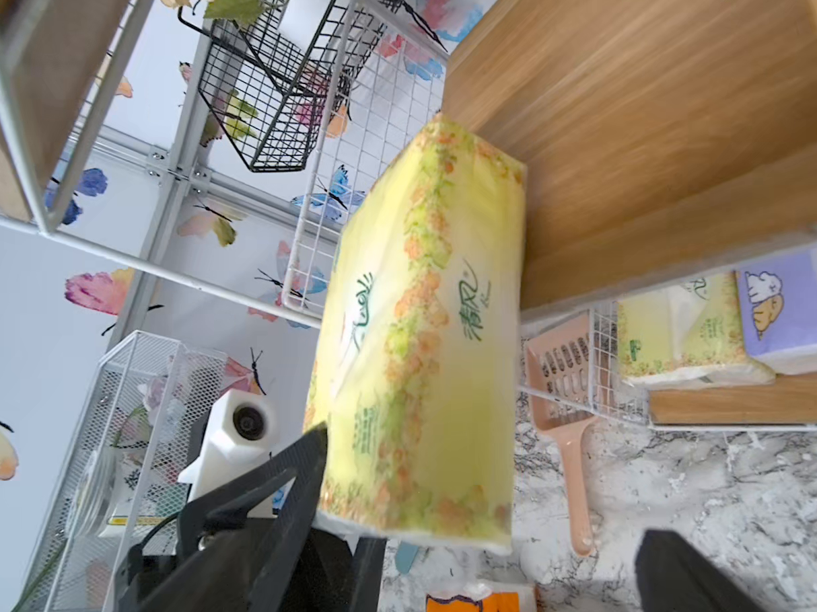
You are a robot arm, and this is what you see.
Suppose the yellow-green tissue pack at (678,323) is to be moved into the mid-tier yellow pack at (418,343)'s column of the photo. Is the needed shift toward the left? yes
If a visual-servo error is the mid-tier yellow pack at (418,343)'s pixel position minus the yellow-green tissue pack at (678,323)'s, does the x part of that error point left or right? left
If a sensor reports each object's distance from the lens in meters, which reading would be lower, the mid-tier yellow pack at (418,343) or the yellow-green tissue pack at (678,323)? the mid-tier yellow pack
If the arm drove the camera straight at either of the mid-tier yellow pack at (418,343) or the yellow-green tissue pack at (678,323) at the same speed, which would leave less time to stop before impact? the mid-tier yellow pack
